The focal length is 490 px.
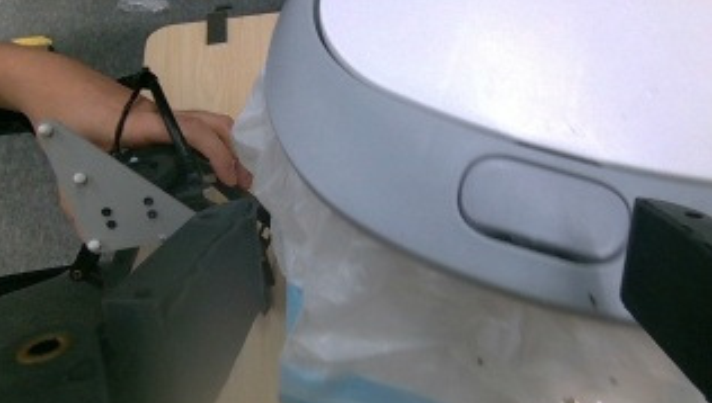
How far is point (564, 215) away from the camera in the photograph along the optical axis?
112 millimetres

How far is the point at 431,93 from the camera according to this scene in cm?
13.0

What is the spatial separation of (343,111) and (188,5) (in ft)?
5.169

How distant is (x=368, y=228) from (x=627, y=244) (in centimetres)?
5.8

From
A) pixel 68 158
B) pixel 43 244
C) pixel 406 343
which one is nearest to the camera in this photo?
pixel 406 343

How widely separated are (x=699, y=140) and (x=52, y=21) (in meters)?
1.787

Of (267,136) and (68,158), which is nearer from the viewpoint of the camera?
(267,136)

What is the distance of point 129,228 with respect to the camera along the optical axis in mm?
274

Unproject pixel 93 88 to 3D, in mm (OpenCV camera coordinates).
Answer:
(-167, -72, 327)

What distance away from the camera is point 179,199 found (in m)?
0.287

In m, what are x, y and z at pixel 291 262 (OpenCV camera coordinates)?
(-0.022, 0.021, 0.175)

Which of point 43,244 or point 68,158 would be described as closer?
point 68,158

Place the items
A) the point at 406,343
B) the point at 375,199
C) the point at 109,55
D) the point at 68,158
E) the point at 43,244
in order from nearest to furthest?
the point at 375,199 < the point at 406,343 < the point at 68,158 < the point at 43,244 < the point at 109,55

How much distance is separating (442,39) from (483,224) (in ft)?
0.189

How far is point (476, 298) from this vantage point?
0.131 meters

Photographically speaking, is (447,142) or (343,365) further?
(343,365)

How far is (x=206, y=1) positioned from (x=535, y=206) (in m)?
1.607

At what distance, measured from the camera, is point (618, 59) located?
0.131 metres

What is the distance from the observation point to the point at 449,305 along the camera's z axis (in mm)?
138

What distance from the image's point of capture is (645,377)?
0.119m

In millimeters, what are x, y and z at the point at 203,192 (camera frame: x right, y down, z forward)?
(-92, -6, 309)

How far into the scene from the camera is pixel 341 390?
18.4cm

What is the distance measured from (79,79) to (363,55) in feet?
0.860
